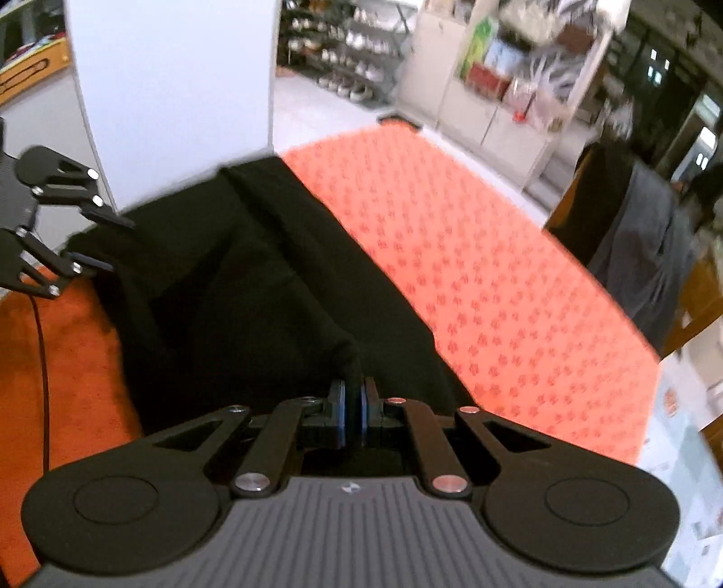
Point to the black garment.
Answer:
(253,290)

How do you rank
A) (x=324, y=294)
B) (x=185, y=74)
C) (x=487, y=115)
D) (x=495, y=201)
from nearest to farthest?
(x=324, y=294)
(x=495, y=201)
(x=185, y=74)
(x=487, y=115)

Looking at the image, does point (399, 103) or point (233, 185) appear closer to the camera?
point (233, 185)

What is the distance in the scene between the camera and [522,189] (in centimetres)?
215.7

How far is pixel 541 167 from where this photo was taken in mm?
2142

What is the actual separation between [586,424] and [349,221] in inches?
15.87

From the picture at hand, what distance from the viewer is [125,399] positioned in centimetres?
24.0

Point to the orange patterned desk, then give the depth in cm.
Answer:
[497, 290], 42.1 cm

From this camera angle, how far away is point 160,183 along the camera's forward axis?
1396mm

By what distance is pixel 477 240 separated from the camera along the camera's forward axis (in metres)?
0.466

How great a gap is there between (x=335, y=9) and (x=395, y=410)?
3.214m

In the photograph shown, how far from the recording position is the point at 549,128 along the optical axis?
1.867m

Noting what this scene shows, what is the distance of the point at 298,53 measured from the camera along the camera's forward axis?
104.96 inches

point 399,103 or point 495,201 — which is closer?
point 495,201

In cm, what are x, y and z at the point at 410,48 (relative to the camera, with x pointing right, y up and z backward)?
(46.6, 198.5, -210.4)

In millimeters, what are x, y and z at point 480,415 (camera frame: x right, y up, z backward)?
(35, -30, -84)

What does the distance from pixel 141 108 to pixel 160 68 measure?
0.188 m

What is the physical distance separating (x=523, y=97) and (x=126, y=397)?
102.66 inches

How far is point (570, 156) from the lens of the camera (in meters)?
1.987
